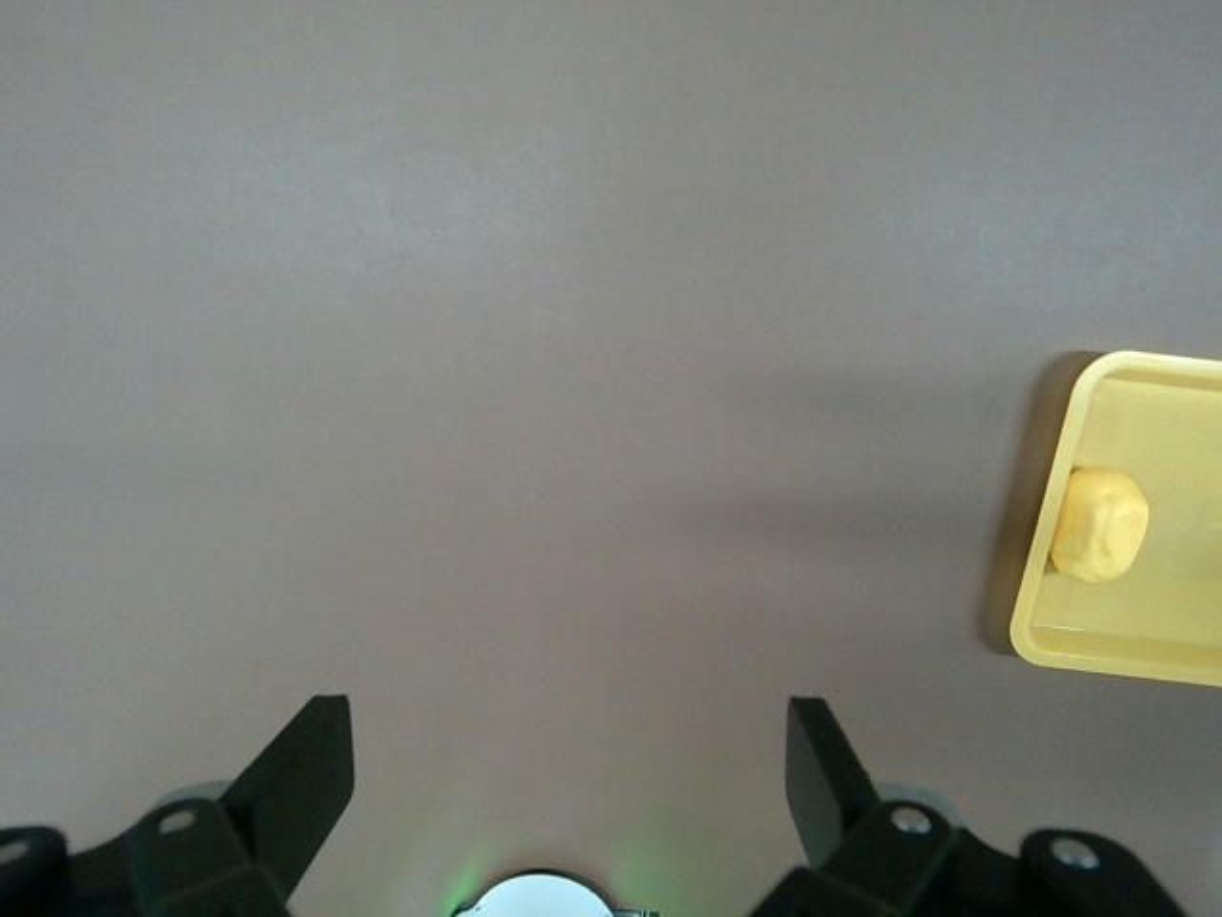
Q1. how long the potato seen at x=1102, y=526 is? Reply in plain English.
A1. The physical length of the potato seen at x=1102, y=526 comes to roughly 9.2 centimeters.

